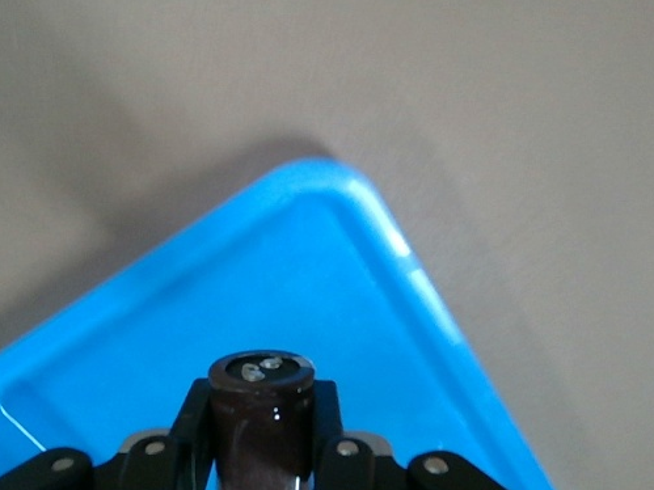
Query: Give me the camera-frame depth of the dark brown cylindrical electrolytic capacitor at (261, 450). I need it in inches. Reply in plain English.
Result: The range from the camera to the dark brown cylindrical electrolytic capacitor at (261, 450) is 5.1 in.
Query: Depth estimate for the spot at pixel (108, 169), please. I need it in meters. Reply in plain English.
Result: The spot at pixel (108, 169) appears at a camera distance of 0.243 m.
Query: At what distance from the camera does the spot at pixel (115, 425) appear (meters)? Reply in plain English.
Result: The distance from the camera to the spot at pixel (115, 425) is 0.287 m.
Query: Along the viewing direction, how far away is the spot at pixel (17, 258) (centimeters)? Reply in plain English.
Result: The z-distance from the camera to the spot at pixel (17, 258) is 25.0 cm.
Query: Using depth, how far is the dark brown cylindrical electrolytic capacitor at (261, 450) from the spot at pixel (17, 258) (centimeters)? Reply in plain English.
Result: A straight line from the dark brown cylindrical electrolytic capacitor at (261, 450) to the spot at pixel (17, 258) would be 19.1 cm long.
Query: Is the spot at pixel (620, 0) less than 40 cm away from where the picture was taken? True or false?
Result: True.
